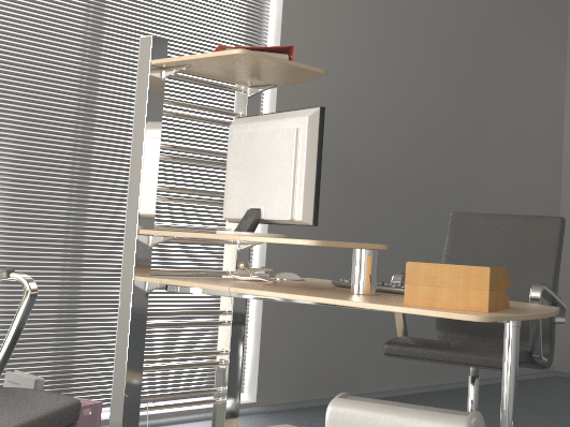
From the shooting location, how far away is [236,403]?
12.0 feet

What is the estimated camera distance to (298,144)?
117 inches

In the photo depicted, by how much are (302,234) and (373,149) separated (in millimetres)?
762

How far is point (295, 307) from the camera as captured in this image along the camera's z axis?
16.7 feet

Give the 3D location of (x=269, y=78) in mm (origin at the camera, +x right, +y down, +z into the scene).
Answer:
(-54, -486, 3412)

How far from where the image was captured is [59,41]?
4.10 metres

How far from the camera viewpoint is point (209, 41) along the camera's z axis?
471cm

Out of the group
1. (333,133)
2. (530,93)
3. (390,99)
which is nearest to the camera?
(333,133)

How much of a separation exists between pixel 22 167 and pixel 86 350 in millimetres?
862

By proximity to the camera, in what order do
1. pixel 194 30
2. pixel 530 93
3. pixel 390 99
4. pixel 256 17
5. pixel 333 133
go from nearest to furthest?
pixel 194 30 → pixel 256 17 → pixel 333 133 → pixel 390 99 → pixel 530 93

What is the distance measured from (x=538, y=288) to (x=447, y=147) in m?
2.78

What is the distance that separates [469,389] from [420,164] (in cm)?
244

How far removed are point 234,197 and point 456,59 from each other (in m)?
3.28

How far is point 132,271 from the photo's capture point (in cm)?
329

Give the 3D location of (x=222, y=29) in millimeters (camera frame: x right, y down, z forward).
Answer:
(-313, -927, 4764)

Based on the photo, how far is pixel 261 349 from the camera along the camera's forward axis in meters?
4.93

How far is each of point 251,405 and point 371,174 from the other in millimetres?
1515

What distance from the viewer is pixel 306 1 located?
5098mm

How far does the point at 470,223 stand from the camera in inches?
156

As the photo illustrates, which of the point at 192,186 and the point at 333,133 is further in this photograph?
the point at 333,133

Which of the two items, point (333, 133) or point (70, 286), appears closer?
point (70, 286)

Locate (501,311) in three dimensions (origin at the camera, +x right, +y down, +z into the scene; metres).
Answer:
(0.57, 0.26, 2.52)

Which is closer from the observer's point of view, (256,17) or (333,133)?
(256,17)
